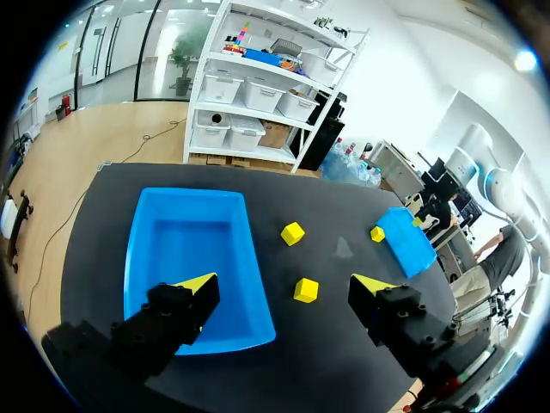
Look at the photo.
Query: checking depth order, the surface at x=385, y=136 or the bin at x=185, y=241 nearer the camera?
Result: bin at x=185, y=241
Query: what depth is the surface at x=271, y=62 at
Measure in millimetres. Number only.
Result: 1021
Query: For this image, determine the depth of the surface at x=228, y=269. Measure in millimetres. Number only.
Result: 270
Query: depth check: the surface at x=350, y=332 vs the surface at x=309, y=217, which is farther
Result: surface at x=309, y=217
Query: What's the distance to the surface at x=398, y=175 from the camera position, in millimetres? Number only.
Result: 2633
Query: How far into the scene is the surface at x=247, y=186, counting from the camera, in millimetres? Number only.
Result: 418
